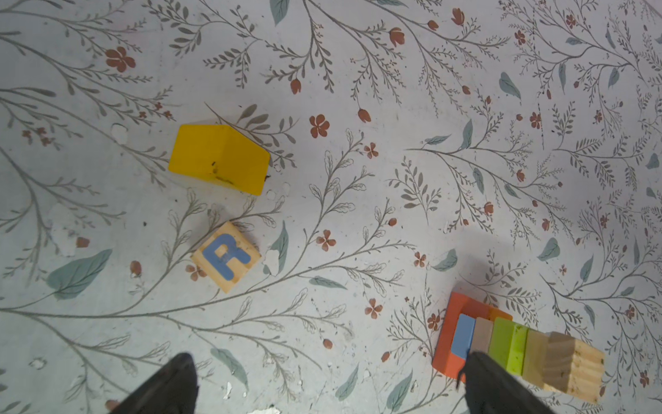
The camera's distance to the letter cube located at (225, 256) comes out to one hundred seventy-four millimetres.
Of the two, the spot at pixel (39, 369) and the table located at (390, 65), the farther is the table located at (390, 65).
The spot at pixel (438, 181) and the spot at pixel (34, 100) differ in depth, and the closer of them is the spot at pixel (34, 100).
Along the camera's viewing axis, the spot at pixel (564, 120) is three hundred eight millimetres out.
